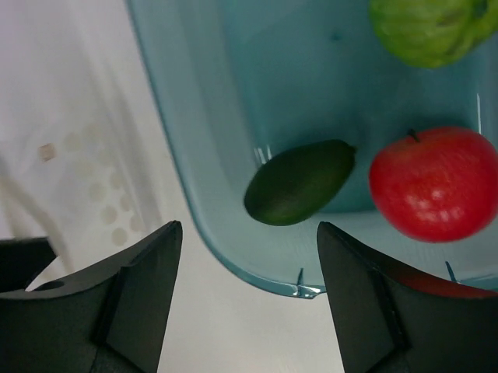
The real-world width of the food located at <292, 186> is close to 5 centimetres.
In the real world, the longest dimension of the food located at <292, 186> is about 10 centimetres.
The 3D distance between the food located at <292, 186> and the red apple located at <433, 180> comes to 9 centimetres.
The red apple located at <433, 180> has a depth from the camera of 18 centimetres.
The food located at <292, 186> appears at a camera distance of 24 centimetres.
